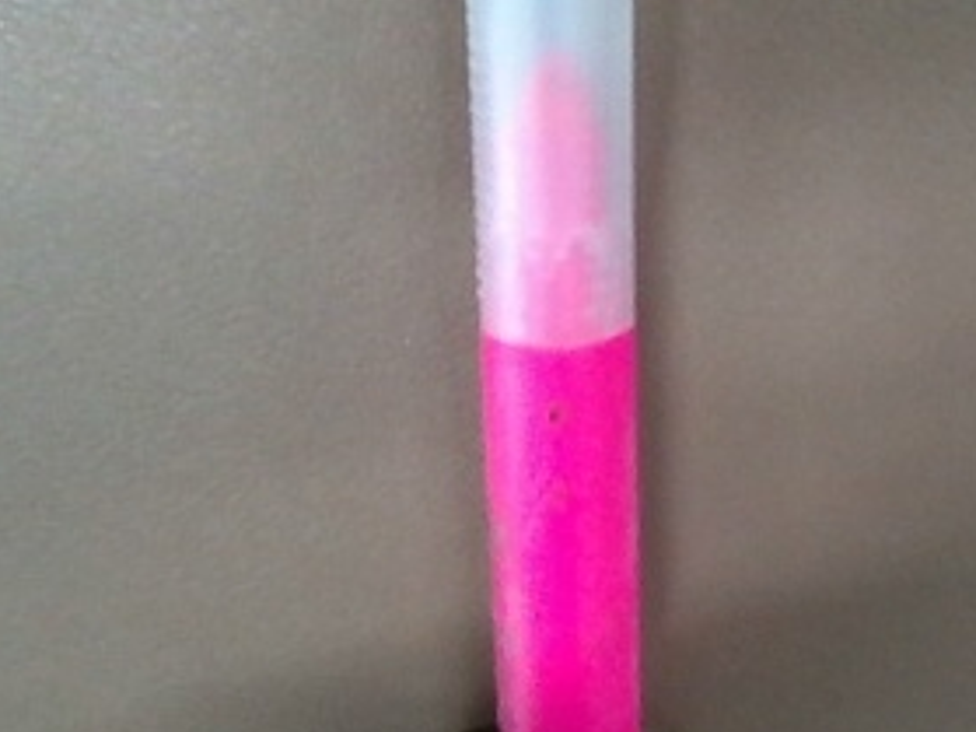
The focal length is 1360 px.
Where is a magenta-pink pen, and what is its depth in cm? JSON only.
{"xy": [547, 19], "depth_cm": 11.7}
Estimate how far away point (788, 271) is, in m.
0.139
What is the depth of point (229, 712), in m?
0.156
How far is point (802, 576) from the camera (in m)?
0.149
